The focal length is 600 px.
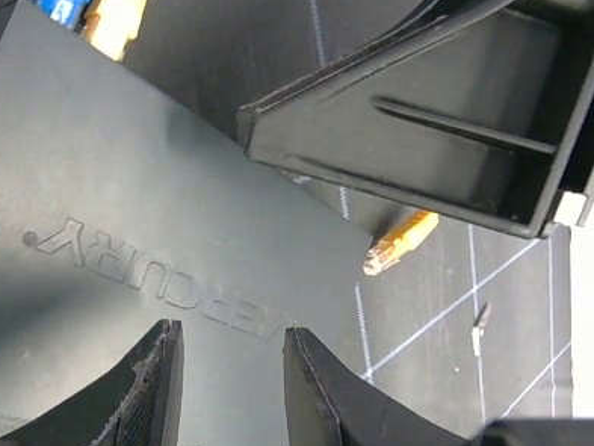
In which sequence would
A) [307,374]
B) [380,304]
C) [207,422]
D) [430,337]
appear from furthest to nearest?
[430,337] > [380,304] > [207,422] > [307,374]

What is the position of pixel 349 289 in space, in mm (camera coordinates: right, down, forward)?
(21, 27, 238)

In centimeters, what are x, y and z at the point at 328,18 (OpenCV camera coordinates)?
(1.3, -8.3, 25.1)

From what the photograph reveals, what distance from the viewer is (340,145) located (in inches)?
6.34

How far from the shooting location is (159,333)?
0.432 feet

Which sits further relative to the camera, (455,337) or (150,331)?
(455,337)

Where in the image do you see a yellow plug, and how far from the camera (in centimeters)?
(120,17), 16.6 centimeters

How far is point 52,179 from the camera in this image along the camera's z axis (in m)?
0.147

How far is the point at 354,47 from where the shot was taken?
0.265 metres

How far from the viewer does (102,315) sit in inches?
6.30

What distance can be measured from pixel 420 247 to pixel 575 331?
248 mm

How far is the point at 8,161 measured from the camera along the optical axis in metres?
0.139

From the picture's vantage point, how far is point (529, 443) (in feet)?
0.112

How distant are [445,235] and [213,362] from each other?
18.4cm

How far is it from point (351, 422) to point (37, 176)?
103 millimetres

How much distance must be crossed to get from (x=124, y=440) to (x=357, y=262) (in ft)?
0.557

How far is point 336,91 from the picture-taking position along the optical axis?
0.516ft

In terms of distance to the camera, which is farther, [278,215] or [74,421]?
[278,215]

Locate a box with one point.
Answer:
(109, 232)
